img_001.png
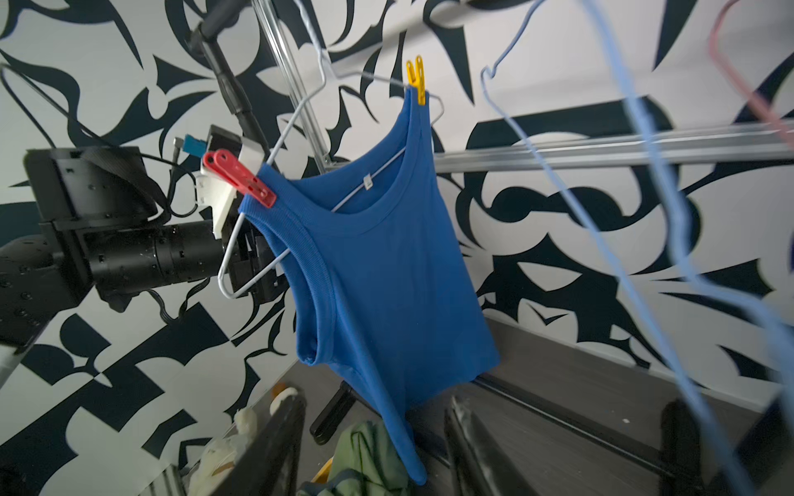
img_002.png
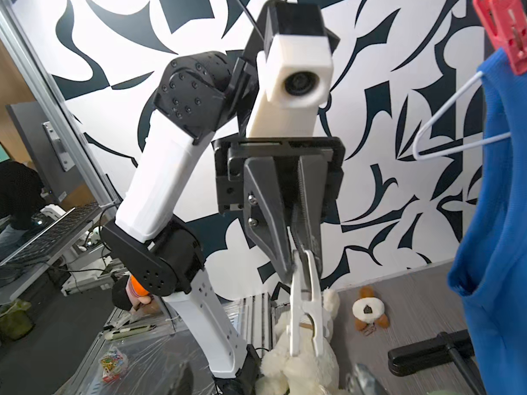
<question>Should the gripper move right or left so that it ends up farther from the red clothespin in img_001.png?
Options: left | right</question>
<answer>right</answer>
